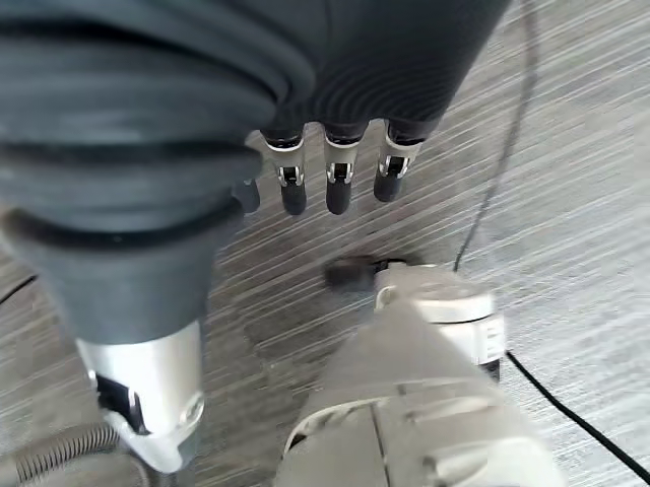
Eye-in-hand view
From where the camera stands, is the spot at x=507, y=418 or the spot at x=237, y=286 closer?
Between the spot at x=237, y=286 and the spot at x=507, y=418, the nearer to the camera turns out to be the spot at x=507, y=418.
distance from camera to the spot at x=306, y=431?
The spot at x=306, y=431 is at a depth of 18.8 cm.
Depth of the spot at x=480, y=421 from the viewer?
The spot at x=480, y=421 is at a depth of 14.9 cm.
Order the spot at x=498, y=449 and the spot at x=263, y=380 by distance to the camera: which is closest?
Of the spot at x=498, y=449 and the spot at x=263, y=380, the lower depth value goes to the spot at x=498, y=449.
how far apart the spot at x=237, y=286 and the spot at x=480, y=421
A string stretched from the spot at x=237, y=286 to the spot at x=480, y=421 would measure 55.2 cm.
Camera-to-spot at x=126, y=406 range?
Relative to the camera, the spot at x=126, y=406 sits at a depth of 6.6 cm.
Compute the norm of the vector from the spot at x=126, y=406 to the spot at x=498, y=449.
A string stretched from the spot at x=126, y=406 to the spot at x=498, y=449 would measure 14.5 cm.
